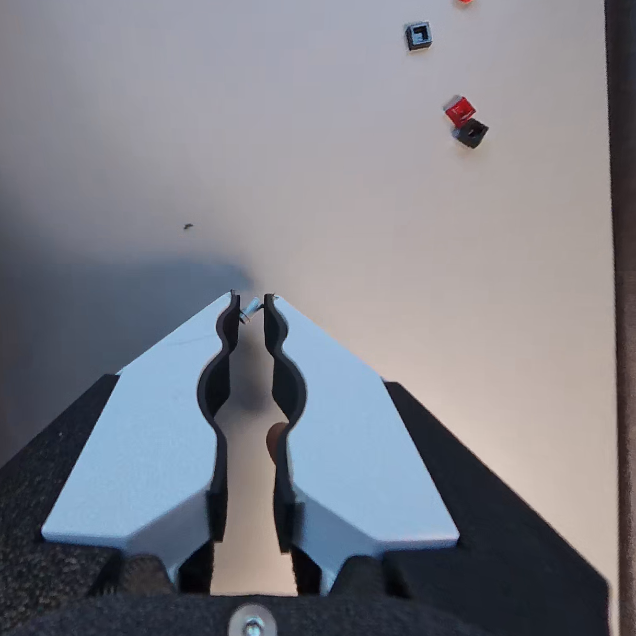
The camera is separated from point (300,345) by 11 centimeters.
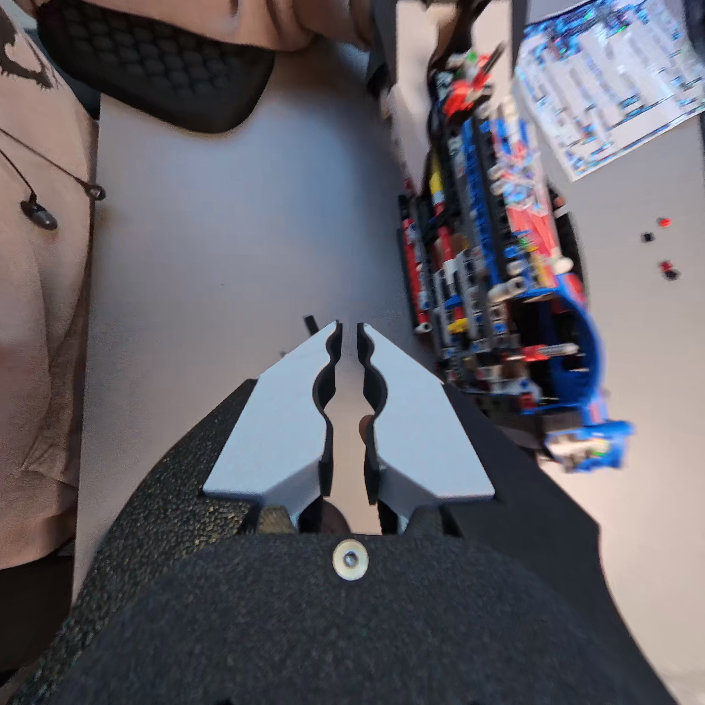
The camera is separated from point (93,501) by 23 centimeters.
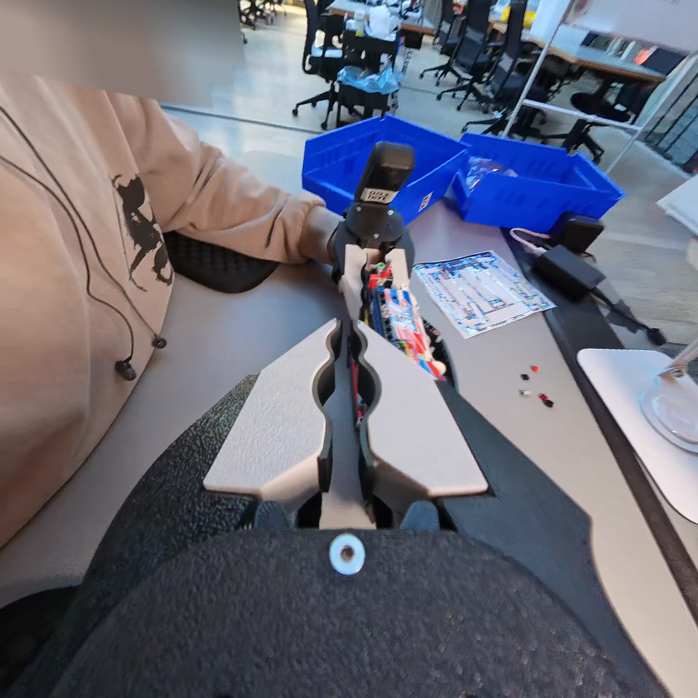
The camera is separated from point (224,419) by 8 centimeters.
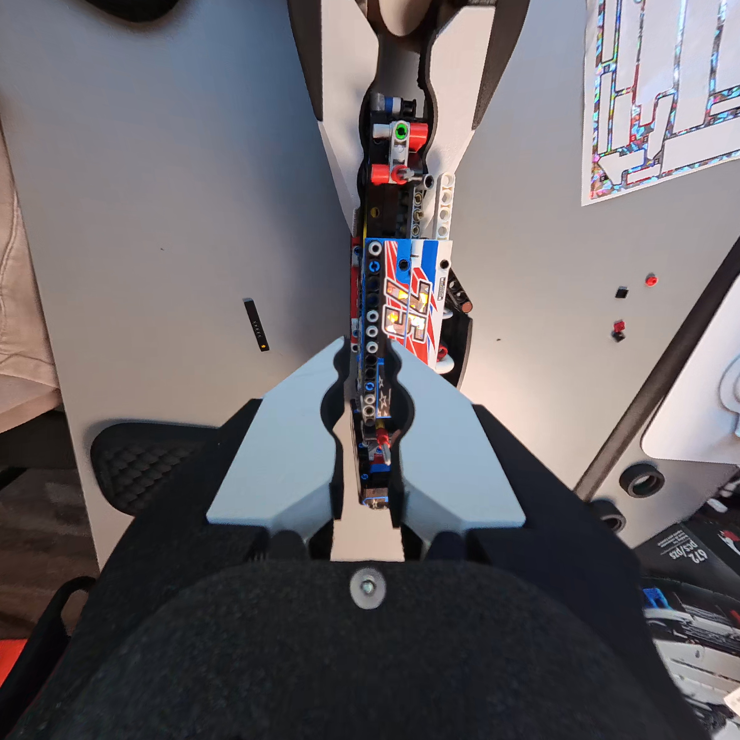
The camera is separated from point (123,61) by 21 centimeters.
